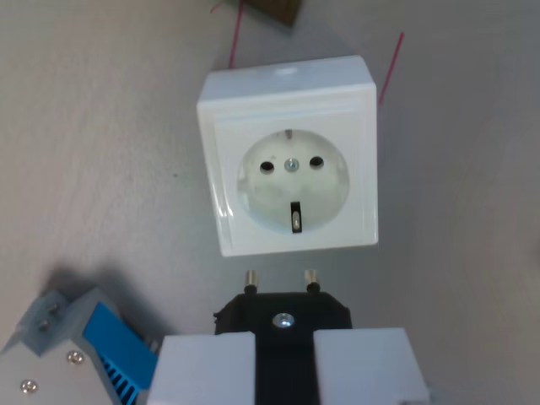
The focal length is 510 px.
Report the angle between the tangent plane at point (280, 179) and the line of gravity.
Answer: 88 deg
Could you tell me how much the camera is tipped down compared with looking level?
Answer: 64 deg
